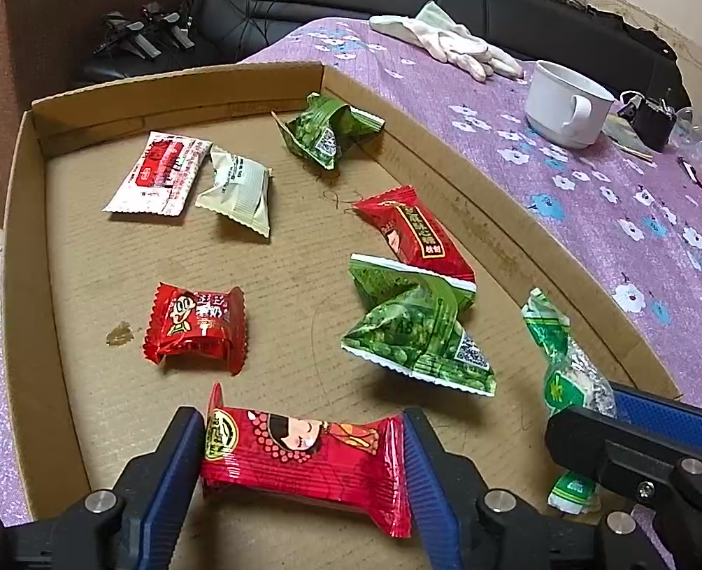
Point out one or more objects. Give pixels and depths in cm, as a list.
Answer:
- shallow cardboard tray (24, 226): 14.2 cm
- red snack packet (304, 460): 10.3 cm

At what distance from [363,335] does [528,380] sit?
0.274 feet

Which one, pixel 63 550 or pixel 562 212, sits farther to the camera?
pixel 562 212

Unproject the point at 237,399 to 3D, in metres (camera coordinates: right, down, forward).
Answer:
(-0.038, 0.039, 0.137)

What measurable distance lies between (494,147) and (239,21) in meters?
1.35

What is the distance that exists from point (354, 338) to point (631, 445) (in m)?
0.09

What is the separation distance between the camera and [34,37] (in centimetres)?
76.0

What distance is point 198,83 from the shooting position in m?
0.24

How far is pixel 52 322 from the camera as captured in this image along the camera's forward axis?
0.14 metres

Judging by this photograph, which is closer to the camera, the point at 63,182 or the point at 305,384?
the point at 305,384

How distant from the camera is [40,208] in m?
0.17

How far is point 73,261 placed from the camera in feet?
0.53

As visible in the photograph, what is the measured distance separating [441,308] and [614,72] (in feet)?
5.33

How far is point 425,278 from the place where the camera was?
0.16 meters

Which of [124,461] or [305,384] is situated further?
[305,384]

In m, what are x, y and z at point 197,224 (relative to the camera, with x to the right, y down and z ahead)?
(-0.071, -0.029, 0.191)

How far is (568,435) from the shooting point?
107mm

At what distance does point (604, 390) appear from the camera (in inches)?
4.54
